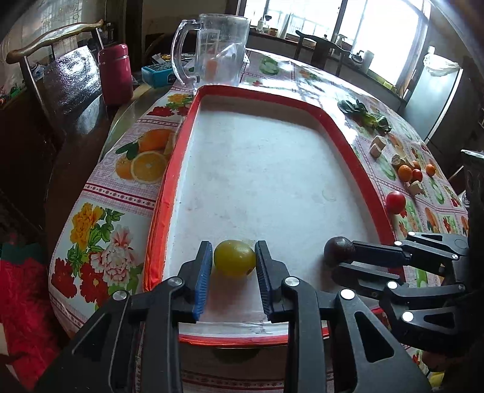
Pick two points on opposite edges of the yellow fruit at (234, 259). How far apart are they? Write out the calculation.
Actual size ~ 2.4 cm
Edges: (234, 239), (234, 277)
Size in pixels = 277 - 239 = 38 px
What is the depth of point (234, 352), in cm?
9.1
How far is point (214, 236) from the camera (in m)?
0.138
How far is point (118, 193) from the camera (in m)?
0.150
